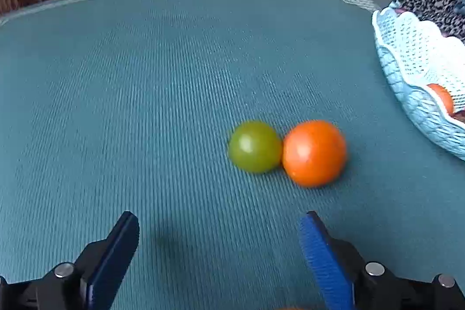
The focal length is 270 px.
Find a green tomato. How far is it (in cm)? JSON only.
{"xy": [255, 149], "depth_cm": 14.2}
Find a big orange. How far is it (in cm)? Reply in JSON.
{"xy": [315, 155], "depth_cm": 13.6}
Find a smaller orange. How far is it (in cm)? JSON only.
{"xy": [439, 90], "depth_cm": 17.8}
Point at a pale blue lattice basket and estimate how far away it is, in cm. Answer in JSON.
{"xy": [415, 54], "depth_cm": 24.6}
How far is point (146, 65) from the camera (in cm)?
21.5
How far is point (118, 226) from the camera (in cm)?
9.9
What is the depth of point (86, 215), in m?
0.131
